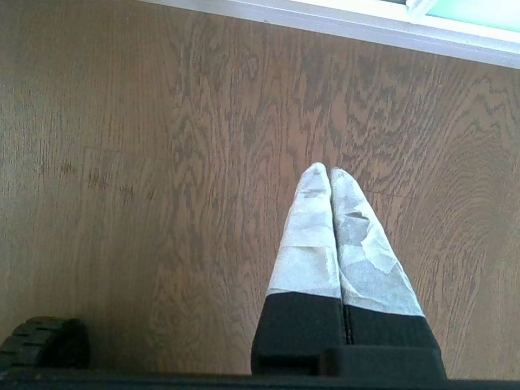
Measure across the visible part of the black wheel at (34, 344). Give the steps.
Real size ≈ 12.0 cm
Edges: (1, 346), (88, 341)
Size in pixels = √((88 - 1)² + (346 - 341)²) = 87 px
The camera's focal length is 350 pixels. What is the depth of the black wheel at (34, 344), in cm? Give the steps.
Depth = focal length × real size / size in pixels = 350 × 12.0 / 87 = 48.3 cm
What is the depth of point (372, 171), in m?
0.52
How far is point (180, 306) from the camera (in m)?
0.54
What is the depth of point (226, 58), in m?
0.50
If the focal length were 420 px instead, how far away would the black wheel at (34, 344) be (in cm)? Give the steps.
Depth = focal length × real size / size in pixels = 420 × 12.0 / 87 = 57.9 cm
